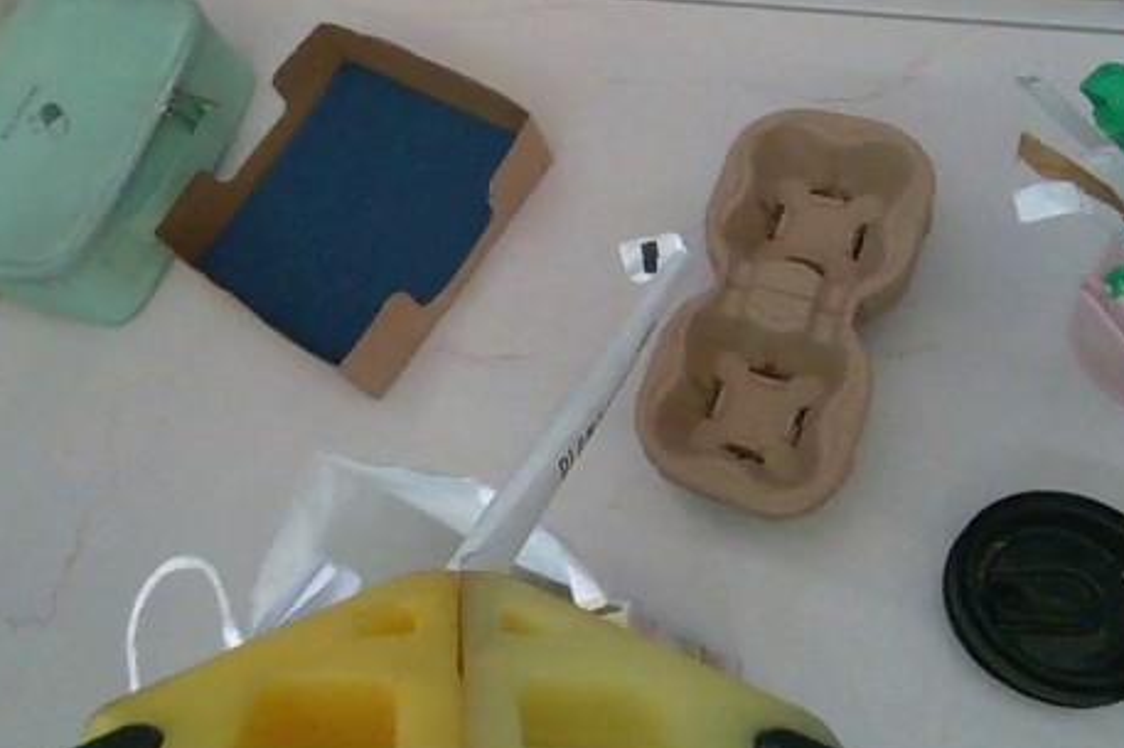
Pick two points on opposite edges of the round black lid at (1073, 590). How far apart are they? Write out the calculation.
Physical size ≈ 9.1 cm
Endpoints: (1023, 691), (1113, 511)
Size in pixels = √((1113 − 1023)² + (691 − 511)²) = 201 px
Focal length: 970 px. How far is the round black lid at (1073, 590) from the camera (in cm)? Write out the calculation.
Distance = focal length × physical size ÷ size in pixels = 970 × 9.1 ÷ 201 = 43.9 cm
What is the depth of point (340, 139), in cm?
73.4
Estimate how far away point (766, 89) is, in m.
0.632
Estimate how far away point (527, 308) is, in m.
0.626
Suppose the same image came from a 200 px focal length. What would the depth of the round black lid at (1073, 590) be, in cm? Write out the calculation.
Distance = focal length × physical size ÷ size in pixels = 200 × 9.1 ÷ 201 = 9.1 cm
